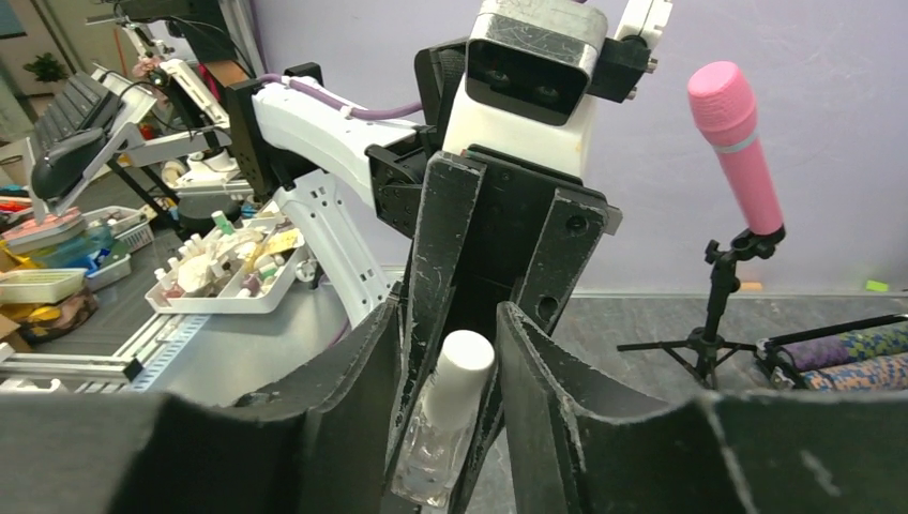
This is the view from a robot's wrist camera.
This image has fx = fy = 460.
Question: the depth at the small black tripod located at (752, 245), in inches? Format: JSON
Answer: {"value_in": 18.6}

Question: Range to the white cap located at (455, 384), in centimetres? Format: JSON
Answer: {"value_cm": 13.4}

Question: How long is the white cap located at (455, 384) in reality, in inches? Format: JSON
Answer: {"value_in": 1.3}

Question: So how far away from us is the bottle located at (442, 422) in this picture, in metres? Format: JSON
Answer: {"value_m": 0.144}

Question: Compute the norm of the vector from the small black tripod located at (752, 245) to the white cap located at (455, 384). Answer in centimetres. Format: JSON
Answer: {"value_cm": 46.0}

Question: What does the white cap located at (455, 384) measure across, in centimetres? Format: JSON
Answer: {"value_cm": 1.5}

